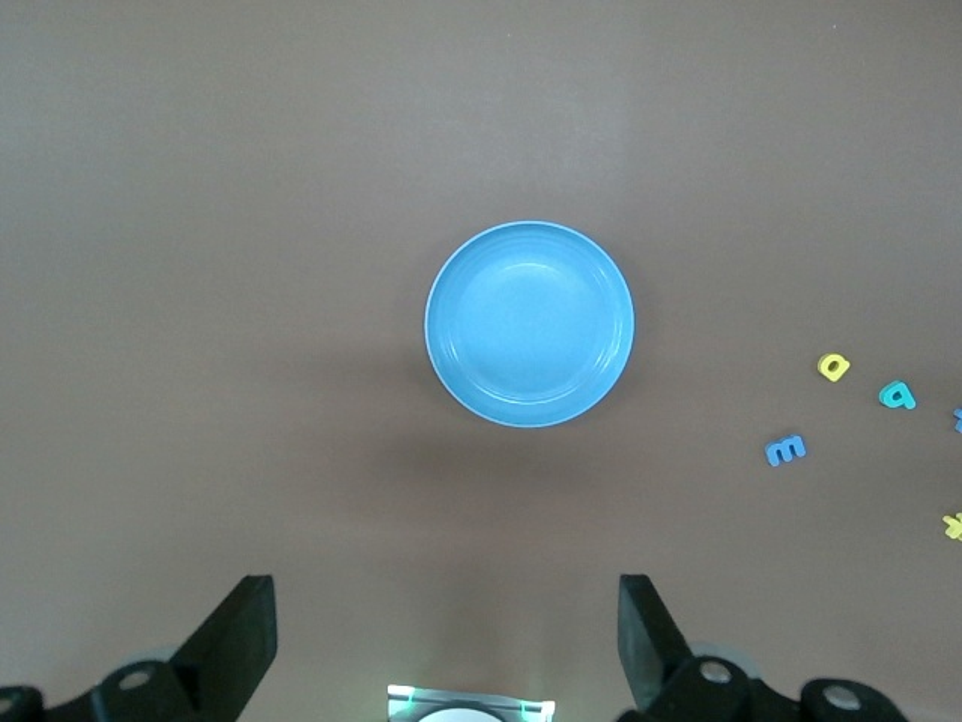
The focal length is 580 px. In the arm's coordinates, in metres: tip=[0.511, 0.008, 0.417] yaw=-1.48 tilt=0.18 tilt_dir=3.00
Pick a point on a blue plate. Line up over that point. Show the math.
Blue plate: pixel (529, 319)
Spot straight below the gripper: (492, 319)
Error right in the picture ≈ 0.037 m
Error up in the picture ≈ 0.000 m
Picture right, in the arm's axes = (cos(yaw), sin(yaw)) = (cos(-1.48), sin(-1.48)) = (0.091, -0.996)
Picture up, in the arm's axes = (-sin(yaw), cos(yaw)) = (0.996, 0.091)
Move = error right * picture right + error up * picture up = 0.037 * (0.091, -0.996) + 0.000 * (0.996, 0.091) = (0.003, -0.037) m
New position = tip + move = (0.511, 0.008) + (0.003, -0.037) = (0.514, -0.029) m
Length of the move = sqrt(0.003^2 + (-0.037)^2) = 0.037 m
Lined up already (within 0.02 m)? 0.037 >= 0.02, so no
